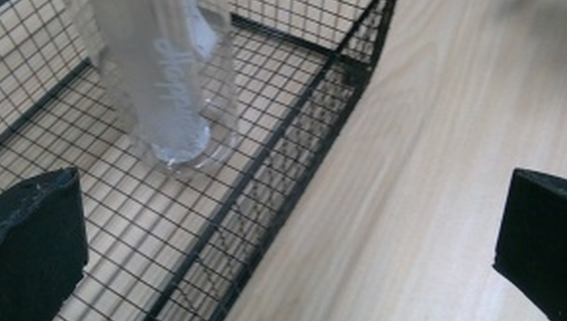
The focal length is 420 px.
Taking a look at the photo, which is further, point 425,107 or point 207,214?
point 425,107

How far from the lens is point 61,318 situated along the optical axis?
234mm

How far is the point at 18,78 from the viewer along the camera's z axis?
0.331 m

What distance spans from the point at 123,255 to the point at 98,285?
2.2cm

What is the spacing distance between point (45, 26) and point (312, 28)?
0.784 feet

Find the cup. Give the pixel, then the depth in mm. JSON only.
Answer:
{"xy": [172, 67], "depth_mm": 190}

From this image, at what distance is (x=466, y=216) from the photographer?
0.913ft

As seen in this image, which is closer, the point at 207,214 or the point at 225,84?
the point at 225,84

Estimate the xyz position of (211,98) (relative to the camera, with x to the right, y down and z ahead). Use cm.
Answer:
(-3.9, -3.3, 22.3)

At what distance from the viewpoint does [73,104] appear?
319mm

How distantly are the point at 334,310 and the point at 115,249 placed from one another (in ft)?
0.451

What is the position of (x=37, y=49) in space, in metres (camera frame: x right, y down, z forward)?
(-0.208, -0.094, 0.340)

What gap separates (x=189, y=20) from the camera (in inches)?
6.89

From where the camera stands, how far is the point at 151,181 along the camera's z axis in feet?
0.928

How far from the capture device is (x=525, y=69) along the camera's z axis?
0.345 metres

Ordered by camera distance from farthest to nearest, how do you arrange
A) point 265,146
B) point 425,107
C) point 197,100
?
1. point 425,107
2. point 197,100
3. point 265,146

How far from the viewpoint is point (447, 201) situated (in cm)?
28.3

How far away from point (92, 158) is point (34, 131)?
57 mm
